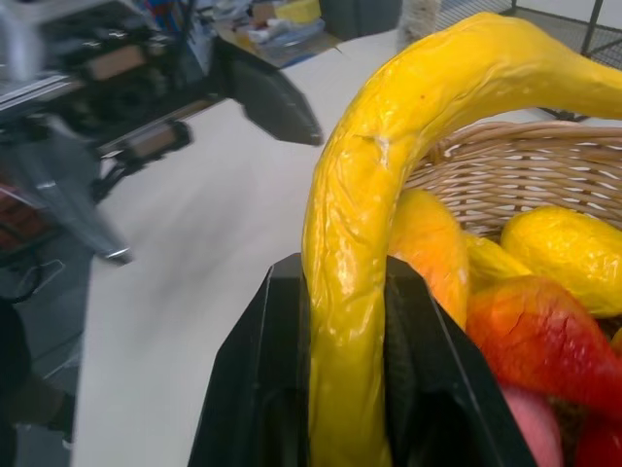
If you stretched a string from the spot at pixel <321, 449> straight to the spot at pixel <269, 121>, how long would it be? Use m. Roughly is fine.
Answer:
0.13 m
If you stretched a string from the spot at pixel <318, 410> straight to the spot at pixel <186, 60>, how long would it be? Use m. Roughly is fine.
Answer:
0.15 m
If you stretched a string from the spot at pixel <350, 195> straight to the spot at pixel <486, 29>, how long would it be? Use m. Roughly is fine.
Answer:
0.06 m
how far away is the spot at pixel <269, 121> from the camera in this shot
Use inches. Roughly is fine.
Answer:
6 in
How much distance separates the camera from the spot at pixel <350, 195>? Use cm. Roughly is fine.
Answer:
7 cm
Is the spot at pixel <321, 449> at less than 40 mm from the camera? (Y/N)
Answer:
N
